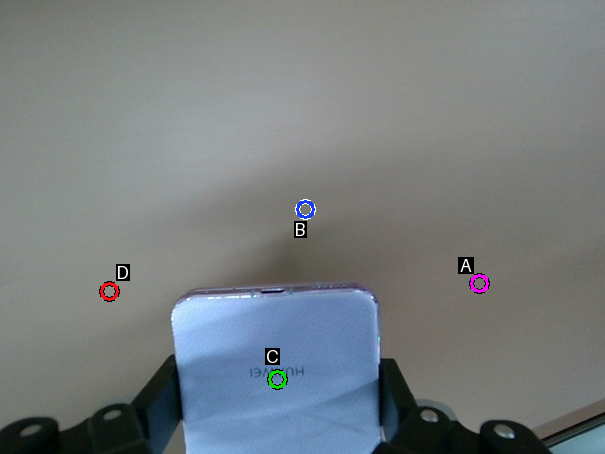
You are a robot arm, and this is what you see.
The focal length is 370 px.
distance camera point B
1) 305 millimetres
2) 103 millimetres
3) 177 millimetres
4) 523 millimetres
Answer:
1)
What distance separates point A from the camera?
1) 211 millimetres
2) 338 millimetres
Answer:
2)
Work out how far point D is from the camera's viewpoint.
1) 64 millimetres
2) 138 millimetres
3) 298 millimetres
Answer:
3)
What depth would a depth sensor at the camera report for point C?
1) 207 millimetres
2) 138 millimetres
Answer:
2)
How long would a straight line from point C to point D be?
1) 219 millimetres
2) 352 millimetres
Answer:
1)
